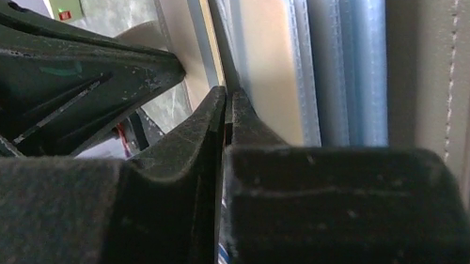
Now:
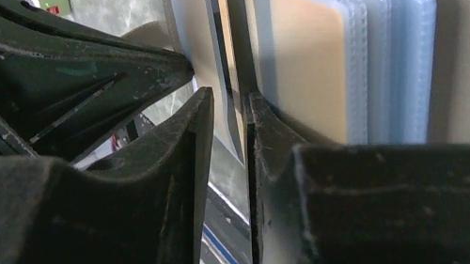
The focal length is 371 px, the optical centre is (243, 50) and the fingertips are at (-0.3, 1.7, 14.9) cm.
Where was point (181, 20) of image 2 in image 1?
[169, 18]
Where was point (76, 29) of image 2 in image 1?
[62, 29]
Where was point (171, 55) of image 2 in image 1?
[160, 55]
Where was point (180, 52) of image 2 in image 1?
[172, 51]
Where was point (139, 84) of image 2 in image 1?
[127, 84]
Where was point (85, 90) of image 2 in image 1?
[71, 90]
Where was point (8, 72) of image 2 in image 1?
out of view
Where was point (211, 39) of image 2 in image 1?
[196, 37]
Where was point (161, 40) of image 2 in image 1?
[154, 40]
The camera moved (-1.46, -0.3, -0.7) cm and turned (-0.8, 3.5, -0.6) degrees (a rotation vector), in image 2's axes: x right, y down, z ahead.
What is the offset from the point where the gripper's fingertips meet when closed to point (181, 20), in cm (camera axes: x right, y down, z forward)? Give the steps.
Same point in image 1: (169, 18)
Lens distortion: small
With the camera's turn undone = (169, 18) rotated by (0.8, -3.5, 0.6) degrees = (145, 11)
Disparity in x = 145 - 181 = -36 px
Pixels from centre = 145 - 243 = -98 px
Depth = (focal length * move right - pixels from centre * move ahead) / disparity = (371 * (-1.46) - (-98) * (-0.7)) / (-36) = (-541.66 - 68.6) / (-36) = -610.26 / (-36) = 17.0 cm
Right of the camera = (x - centre x) * depth / focal length = (181 - 243) * 17.0 / 371 = -2.8 cm
Down from the camera = (y - centre y) * depth / focal length = (20 - 50) * 17.0 / 371 = -1.4 cm
From the fingertips = (right, down, depth) - fingertips = (-2.8, -1.4, 17.0) - (-0.3, 1.7, 14.9) = (-2.5, -3.1, 2.1) cm
Between the fingers? no
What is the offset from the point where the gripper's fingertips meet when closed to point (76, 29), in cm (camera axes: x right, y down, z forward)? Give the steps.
Same point in image 1: (62, 29)
Lens distortion: small
With the camera's turn undone = (62, 29) rotated by (0.8, -3.5, 0.6) degrees = (33, 21)
Disparity in x = 33 - 76 = -43 px
Pixels from centre = 33 - 243 = -210 px
Depth = (focal length * move right - pixels from centre * move ahead) / disparity = (371 * (-1.46) - (-210) * (-0.7)) / (-43) = (-541.66 - 147) / (-43) = -688.66 / (-43) = 16.0 cm
Right of the camera = (x - centre x) * depth / focal length = (76 - 243) * 16.0 / 371 = -7.2 cm
Down from the camera = (y - centre y) * depth / focal length = (29 - 50) * 16.0 / 371 = -0.9 cm
From the fingertips = (right, down, depth) - fingertips = (-7.2, -0.9, 16.0) - (-0.3, 1.7, 14.9) = (-6.9, -2.6, 1.1) cm
Between the fingers? no
